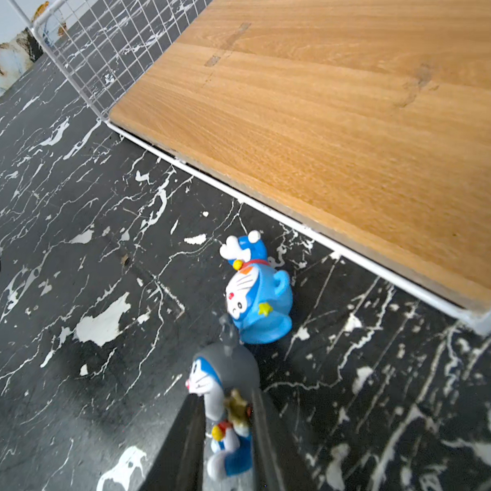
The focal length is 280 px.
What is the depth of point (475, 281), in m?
0.101
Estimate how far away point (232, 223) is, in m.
0.166
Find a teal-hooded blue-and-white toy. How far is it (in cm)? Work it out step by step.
Location: (257, 289)
Edges: (248, 233), (266, 343)
Size in the image = √((266 - 248)² + (343 - 233)²) = 111 px
Actual size ≈ 4.6 cm
Distance = focal length · actual size / size in the image = 280 · 4.6 / 111 = 11.6 cm
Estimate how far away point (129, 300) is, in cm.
16.9
